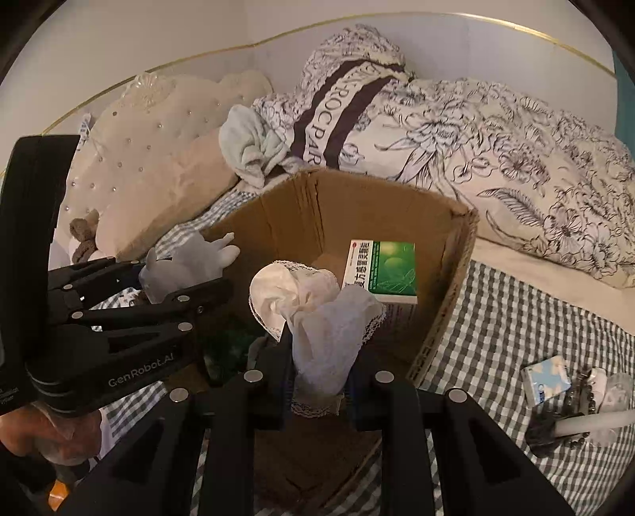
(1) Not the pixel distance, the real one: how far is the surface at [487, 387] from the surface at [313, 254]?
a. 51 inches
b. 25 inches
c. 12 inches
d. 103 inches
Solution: c. 12 inches
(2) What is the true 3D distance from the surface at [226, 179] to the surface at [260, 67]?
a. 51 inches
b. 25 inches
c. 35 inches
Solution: a. 51 inches
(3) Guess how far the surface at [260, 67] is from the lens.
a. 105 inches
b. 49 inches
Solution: b. 49 inches
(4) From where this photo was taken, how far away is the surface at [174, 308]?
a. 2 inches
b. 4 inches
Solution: b. 4 inches
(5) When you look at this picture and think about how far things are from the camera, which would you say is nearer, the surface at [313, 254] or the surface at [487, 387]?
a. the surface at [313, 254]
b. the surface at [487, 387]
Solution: b. the surface at [487, 387]
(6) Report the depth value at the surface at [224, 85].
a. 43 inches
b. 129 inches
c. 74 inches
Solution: a. 43 inches
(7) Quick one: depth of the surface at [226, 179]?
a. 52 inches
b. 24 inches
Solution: b. 24 inches
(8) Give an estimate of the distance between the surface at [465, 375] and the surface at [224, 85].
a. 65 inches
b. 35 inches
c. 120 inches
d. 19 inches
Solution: a. 65 inches
